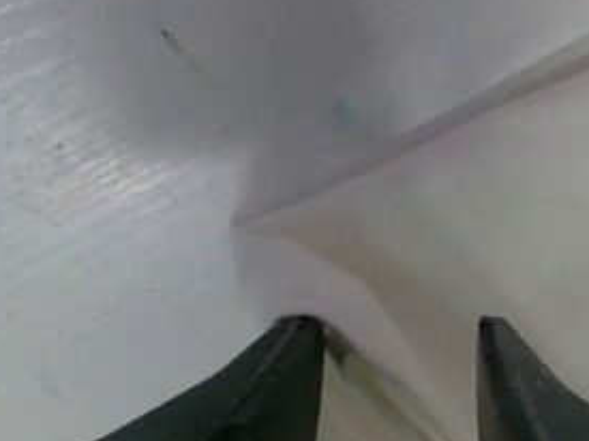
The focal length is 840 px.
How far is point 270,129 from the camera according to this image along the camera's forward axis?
0.174m

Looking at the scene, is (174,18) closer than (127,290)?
Yes

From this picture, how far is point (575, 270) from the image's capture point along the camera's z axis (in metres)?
0.196

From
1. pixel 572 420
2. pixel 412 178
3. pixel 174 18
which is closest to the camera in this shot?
pixel 572 420

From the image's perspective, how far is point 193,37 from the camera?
0.533 ft

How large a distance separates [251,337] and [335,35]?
75 millimetres

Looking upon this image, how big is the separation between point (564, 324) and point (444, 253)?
0.041m

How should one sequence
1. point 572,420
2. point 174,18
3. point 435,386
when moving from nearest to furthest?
point 572,420
point 174,18
point 435,386

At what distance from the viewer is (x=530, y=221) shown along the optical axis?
18.8 centimetres

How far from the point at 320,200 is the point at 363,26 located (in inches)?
1.53

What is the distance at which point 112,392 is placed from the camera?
202 millimetres

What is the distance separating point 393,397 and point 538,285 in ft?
0.146

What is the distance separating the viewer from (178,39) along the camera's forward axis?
0.533ft

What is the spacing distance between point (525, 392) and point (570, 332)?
0.113 metres

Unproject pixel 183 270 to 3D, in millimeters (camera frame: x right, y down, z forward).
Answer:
(-23, 11, 188)

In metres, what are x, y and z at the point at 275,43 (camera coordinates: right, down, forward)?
(-0.003, -0.034, 0.165)

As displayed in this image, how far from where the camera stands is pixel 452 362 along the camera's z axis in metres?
0.203

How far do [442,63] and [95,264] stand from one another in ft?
0.275

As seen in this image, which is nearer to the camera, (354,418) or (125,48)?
(125,48)

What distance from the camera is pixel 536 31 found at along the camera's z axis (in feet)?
0.561

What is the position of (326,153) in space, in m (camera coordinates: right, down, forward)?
(0.007, -0.014, 0.179)

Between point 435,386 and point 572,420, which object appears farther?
point 435,386

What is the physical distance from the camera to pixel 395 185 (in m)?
0.183
